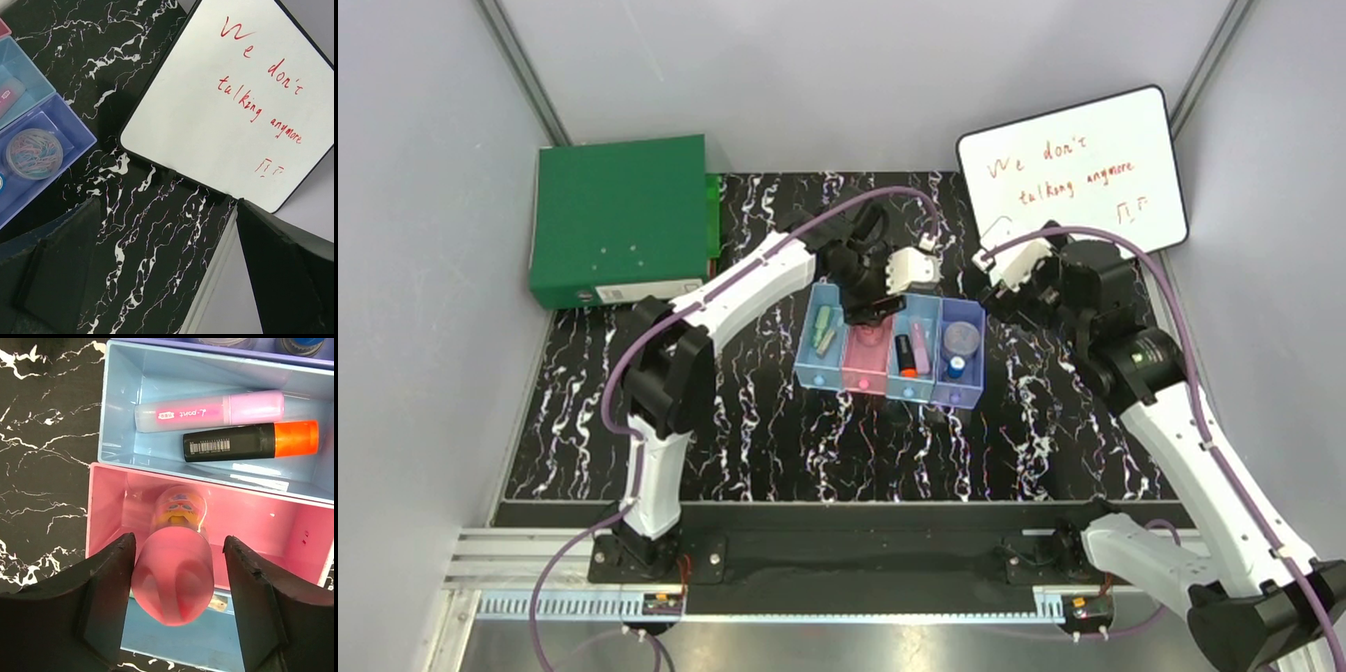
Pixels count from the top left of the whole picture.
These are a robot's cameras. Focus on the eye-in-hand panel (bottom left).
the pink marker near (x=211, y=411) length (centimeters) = 12
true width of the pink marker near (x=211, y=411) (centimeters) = 2
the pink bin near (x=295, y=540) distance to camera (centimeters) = 23
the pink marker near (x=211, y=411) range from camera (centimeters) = 21
